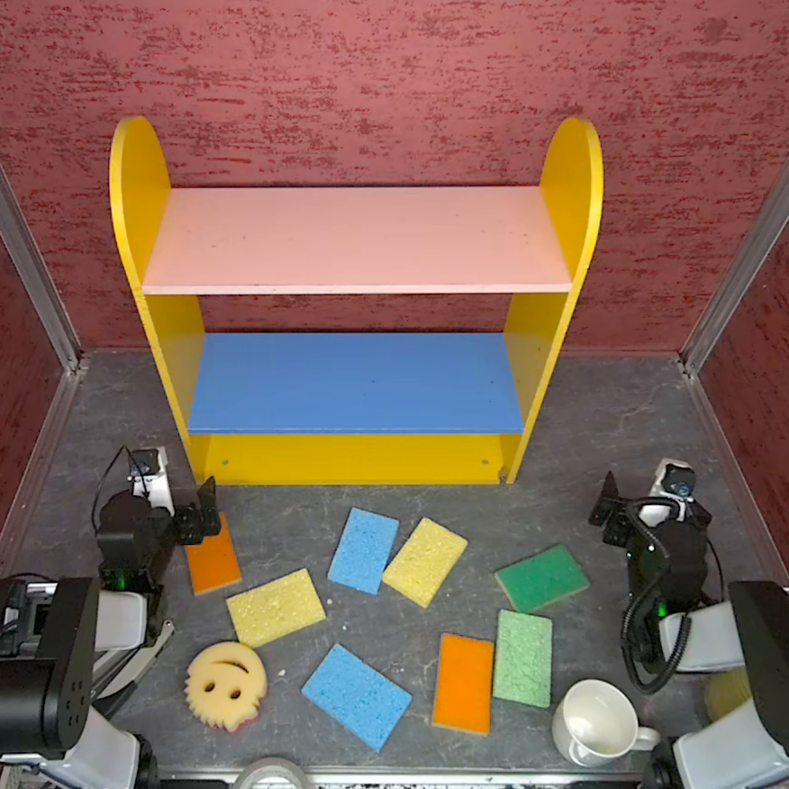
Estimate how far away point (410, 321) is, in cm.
121.3
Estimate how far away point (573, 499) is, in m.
1.041
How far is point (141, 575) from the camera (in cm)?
73.4
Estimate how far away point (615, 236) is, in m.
1.068
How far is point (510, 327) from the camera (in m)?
1.063
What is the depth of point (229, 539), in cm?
98.2
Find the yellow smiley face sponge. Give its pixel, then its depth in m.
(230, 673), 0.827 m
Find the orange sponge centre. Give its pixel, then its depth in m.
(464, 675), 0.850 m
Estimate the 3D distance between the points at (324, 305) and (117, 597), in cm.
68.8
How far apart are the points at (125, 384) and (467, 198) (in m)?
0.695
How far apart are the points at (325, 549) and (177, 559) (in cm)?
21.7
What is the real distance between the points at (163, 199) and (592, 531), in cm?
78.4
